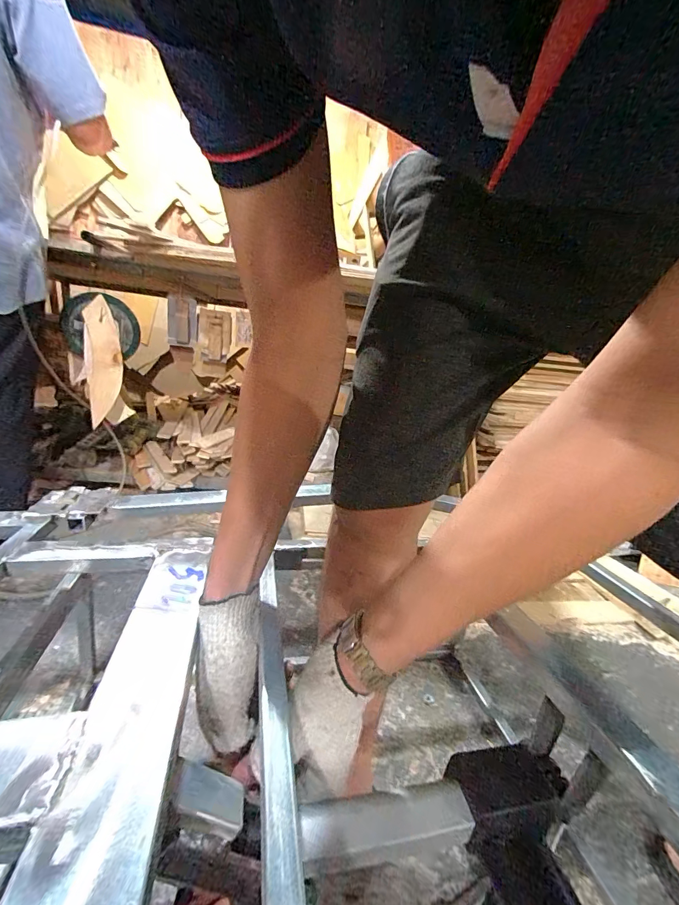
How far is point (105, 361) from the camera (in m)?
1.021
